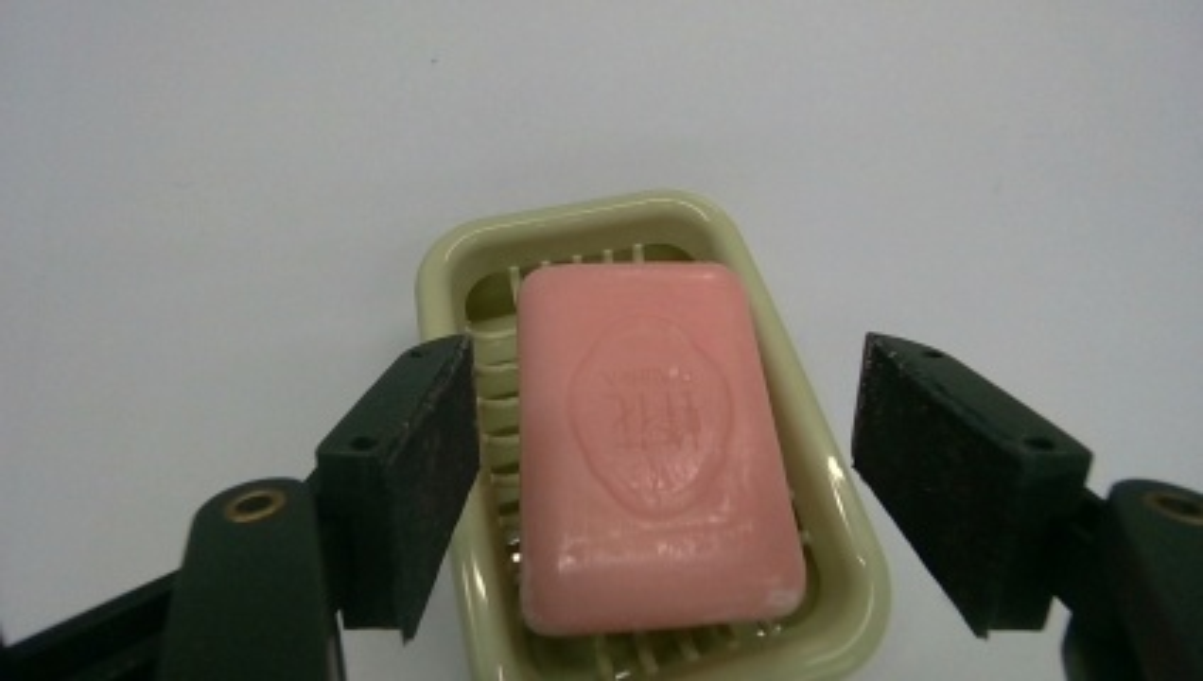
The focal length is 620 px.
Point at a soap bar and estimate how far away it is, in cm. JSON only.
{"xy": [662, 549], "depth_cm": 10.4}
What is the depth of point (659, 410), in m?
0.116
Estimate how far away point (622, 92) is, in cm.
22.8
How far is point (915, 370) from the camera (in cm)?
8.6
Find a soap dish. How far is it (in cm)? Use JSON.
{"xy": [653, 225], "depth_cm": 16.7}
